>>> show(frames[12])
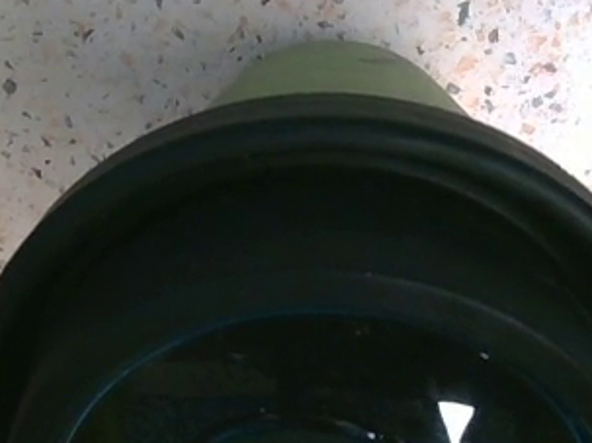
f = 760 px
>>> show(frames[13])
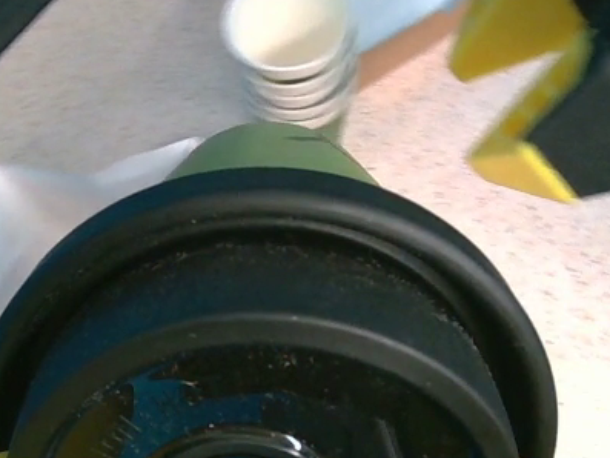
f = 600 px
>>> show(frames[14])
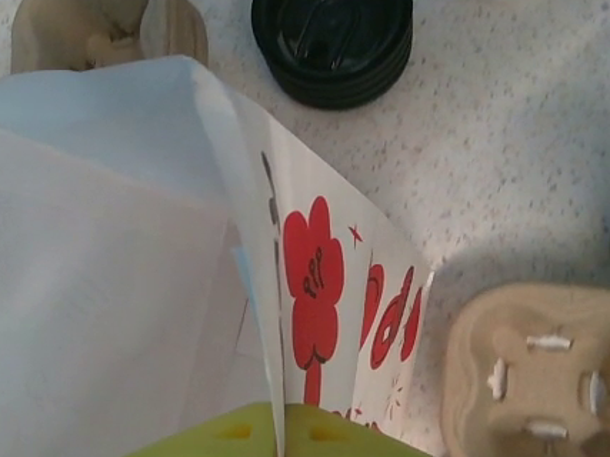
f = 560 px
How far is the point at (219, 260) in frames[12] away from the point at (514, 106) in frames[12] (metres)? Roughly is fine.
0.13
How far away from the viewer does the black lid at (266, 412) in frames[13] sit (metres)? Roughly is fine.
0.07
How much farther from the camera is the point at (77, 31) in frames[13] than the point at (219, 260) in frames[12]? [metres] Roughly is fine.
0.58
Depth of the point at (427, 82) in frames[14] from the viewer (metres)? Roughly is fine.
0.35
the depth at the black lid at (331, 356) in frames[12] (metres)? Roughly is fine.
0.08
